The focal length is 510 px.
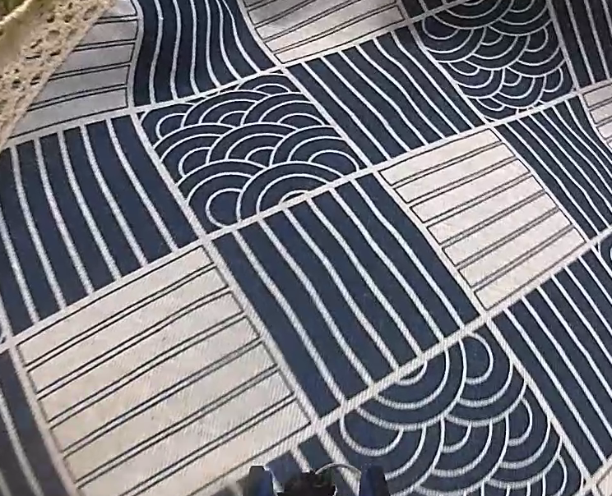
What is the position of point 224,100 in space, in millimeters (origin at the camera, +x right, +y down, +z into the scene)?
(-35, -66, 216)

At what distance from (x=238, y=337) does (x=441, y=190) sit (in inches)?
4.12

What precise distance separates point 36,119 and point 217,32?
97mm

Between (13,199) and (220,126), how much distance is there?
0.087m

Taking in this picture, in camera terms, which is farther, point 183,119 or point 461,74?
point 461,74

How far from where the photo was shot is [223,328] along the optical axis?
0.157 m

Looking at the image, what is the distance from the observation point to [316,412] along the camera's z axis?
0.483 ft

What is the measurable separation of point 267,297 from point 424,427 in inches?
2.60

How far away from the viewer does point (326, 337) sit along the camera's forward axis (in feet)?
0.528

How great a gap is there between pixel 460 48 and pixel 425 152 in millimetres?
80

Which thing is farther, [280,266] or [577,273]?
[577,273]

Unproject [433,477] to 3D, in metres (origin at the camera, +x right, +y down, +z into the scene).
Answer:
(0.040, 0.070, 0.141)

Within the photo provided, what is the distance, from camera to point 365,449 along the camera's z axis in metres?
0.143

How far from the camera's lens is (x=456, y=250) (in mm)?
189

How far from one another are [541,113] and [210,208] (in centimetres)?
18.3

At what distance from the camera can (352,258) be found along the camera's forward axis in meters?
0.179

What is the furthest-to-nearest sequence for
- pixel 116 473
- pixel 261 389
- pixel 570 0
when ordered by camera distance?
pixel 570 0 → pixel 261 389 → pixel 116 473

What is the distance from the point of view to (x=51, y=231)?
0.167 meters

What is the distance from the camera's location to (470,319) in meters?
0.174

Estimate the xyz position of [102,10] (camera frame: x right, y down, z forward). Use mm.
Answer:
(-75, -94, 166)

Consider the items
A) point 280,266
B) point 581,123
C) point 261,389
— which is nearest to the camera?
point 261,389

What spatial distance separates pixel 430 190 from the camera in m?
0.203

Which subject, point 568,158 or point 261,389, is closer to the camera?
point 261,389
